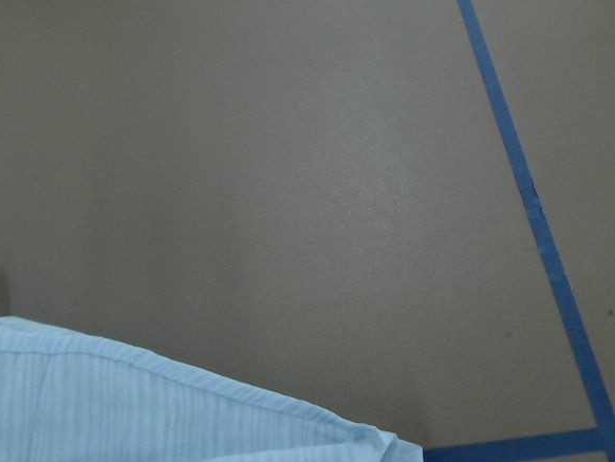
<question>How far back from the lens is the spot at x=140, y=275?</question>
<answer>26.0 cm</answer>
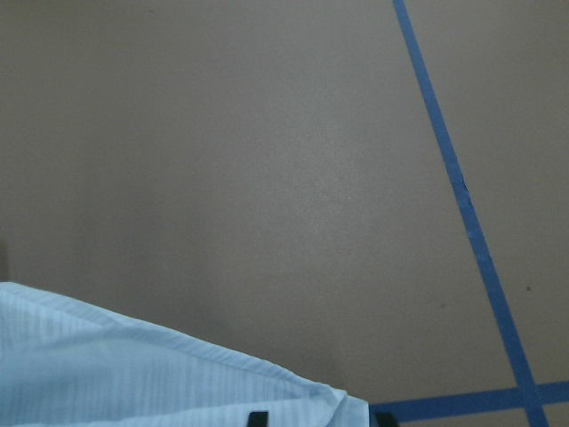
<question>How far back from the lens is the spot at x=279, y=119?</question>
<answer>29.8 cm</answer>
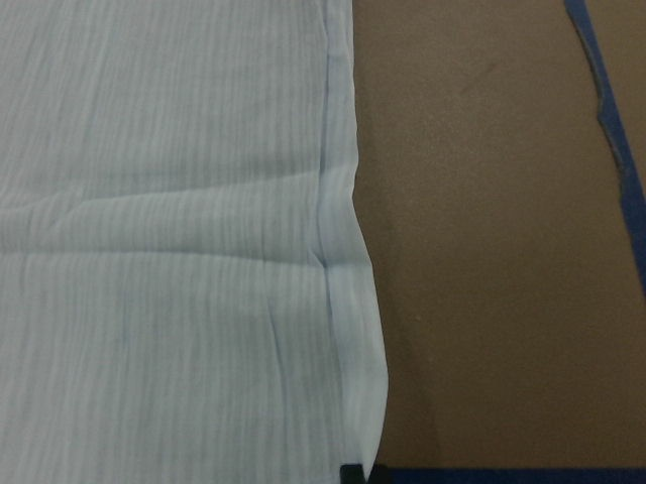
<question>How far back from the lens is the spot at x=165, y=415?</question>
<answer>16.8 cm</answer>
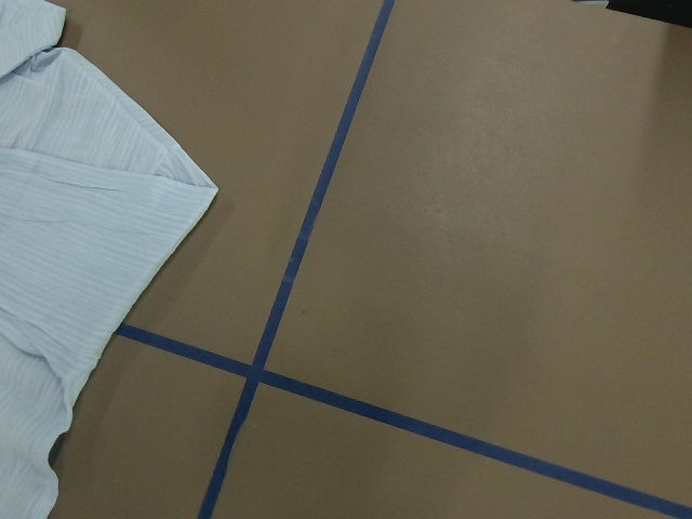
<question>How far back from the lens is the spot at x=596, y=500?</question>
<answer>35.7 cm</answer>
